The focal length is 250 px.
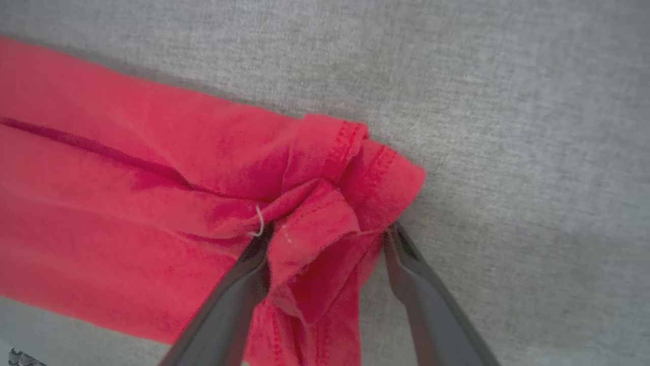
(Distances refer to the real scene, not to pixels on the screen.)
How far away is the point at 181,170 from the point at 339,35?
0.08m

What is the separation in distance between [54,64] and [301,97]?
108mm

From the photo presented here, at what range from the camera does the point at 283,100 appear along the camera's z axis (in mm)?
93

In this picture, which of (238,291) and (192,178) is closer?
(238,291)

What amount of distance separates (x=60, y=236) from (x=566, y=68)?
8.53 inches

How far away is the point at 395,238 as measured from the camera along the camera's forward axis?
0.09 metres

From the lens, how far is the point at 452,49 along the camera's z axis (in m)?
0.08

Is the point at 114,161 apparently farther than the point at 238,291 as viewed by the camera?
Yes

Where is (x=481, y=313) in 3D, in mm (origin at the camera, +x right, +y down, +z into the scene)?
(58, 41, 92)

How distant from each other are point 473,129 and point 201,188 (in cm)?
10.1

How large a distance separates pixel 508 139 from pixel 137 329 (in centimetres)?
18.1

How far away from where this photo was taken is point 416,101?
8.6 cm

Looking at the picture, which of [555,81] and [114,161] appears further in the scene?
[114,161]

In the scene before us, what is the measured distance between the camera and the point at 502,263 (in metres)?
0.09

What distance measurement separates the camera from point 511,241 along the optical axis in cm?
8.6

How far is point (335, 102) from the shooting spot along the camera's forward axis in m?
0.09

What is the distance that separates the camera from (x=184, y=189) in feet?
0.33

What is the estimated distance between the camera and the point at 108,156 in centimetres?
10.5

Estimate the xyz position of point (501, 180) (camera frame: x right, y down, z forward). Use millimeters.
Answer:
(60, -8, 84)

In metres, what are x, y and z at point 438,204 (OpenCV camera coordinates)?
(0.040, 0.001, 0.089)

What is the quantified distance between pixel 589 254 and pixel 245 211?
123 millimetres
